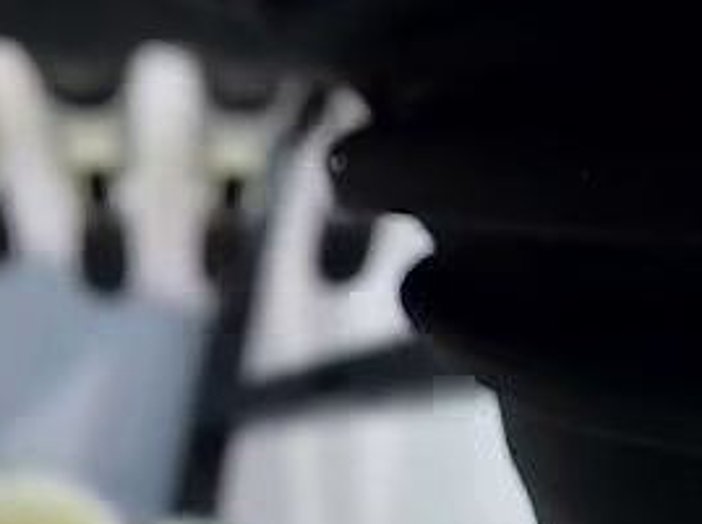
Query: Let me know the depth of the point at 191,507.
Options: 216 millimetres | 306 millimetres | 611 millimetres | 432 millimetres
Result: 432 millimetres
Query: Give the depth of the point at 97,204 relative to the camera.
Options: 51 millimetres | 162 millimetres | 29 millimetres | 91 millimetres
Result: 162 millimetres
Query: Tell me the distance between the camera and the point at 382,191.
Options: 48 millimetres | 127 millimetres | 78 millimetres
Result: 78 millimetres
Query: Between the point at 528,421 and the point at 215,170, which is nearer the lens?
Options: the point at 528,421 | the point at 215,170
Result: the point at 528,421
